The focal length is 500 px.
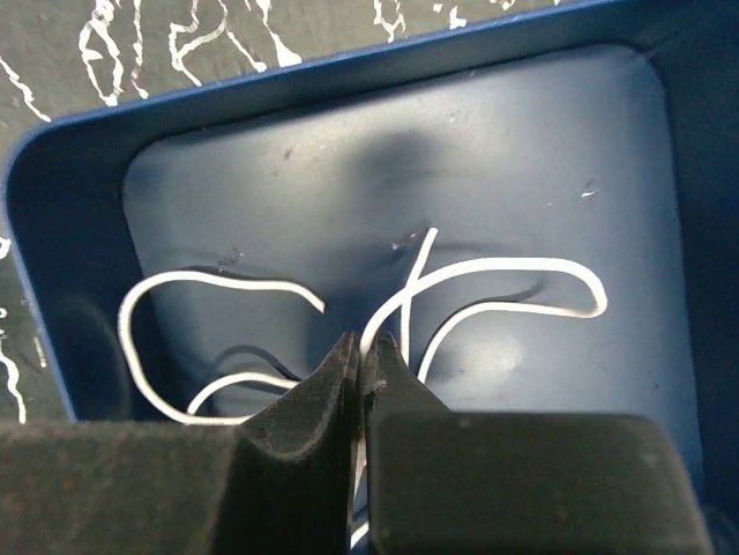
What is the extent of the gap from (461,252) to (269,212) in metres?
0.066

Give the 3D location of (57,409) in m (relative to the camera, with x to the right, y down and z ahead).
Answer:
(-0.115, 0.049, 0.188)

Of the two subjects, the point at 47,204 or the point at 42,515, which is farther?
the point at 47,204

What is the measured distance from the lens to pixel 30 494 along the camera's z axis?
31 mm

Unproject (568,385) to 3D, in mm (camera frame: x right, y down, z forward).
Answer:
(72, 39, 176)

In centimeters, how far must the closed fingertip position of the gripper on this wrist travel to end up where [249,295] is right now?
4.9

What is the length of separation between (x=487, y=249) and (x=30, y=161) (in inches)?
5.11

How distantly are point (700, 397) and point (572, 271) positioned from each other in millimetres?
66

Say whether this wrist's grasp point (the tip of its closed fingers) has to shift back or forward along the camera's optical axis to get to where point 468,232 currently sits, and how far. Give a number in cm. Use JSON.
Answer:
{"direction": "forward", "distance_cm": 1.9}

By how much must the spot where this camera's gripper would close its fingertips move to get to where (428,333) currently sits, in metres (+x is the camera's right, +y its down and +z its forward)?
(0.022, 0.000, 0.026)

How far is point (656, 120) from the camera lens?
159 mm

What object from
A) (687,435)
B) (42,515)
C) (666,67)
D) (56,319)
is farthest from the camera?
(687,435)

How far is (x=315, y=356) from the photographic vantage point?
0.585ft

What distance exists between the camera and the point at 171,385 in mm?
179

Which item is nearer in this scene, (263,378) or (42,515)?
(42,515)

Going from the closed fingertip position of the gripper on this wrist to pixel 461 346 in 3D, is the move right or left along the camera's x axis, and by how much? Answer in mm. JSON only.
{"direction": "right", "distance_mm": 34}

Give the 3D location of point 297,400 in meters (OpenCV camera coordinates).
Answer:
(-0.013, 0.022, 0.091)

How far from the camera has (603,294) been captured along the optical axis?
170 millimetres

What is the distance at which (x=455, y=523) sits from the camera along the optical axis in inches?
1.14

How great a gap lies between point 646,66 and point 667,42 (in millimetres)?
15

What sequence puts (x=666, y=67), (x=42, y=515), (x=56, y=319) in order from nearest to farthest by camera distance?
(x=42, y=515) → (x=56, y=319) → (x=666, y=67)

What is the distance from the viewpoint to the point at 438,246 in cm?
16.9

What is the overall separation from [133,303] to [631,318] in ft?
0.553

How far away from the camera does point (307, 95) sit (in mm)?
143

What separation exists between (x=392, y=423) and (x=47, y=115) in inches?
7.28

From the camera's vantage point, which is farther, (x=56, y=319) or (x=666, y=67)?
(x=666, y=67)

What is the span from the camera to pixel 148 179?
169mm
